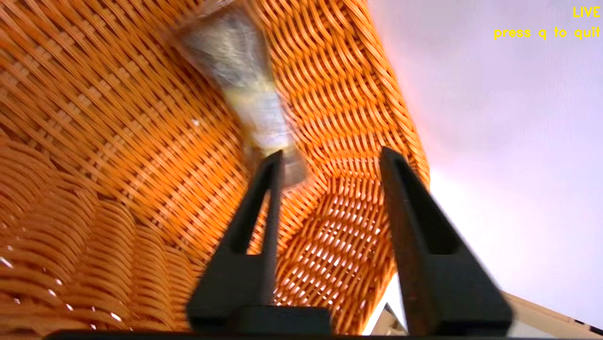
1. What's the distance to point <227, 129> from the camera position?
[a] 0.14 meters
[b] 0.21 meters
[b] 0.21 meters
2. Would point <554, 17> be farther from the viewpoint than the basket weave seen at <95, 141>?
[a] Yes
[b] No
[b] No
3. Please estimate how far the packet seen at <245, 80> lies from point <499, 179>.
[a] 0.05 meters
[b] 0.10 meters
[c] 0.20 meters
[c] 0.20 meters
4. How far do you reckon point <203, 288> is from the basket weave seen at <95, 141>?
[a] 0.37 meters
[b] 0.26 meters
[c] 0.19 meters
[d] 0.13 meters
[d] 0.13 meters
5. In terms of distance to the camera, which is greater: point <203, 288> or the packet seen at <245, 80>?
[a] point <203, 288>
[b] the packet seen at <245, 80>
[b] the packet seen at <245, 80>
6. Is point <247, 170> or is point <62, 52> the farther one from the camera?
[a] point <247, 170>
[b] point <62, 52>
[a] point <247, 170>
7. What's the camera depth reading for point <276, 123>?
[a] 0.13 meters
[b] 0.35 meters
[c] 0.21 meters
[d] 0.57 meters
[c] 0.21 meters
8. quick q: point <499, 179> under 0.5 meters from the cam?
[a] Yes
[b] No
[a] Yes
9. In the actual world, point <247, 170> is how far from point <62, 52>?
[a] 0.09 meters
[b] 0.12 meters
[b] 0.12 meters
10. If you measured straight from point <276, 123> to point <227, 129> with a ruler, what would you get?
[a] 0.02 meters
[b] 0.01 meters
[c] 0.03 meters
[c] 0.03 meters
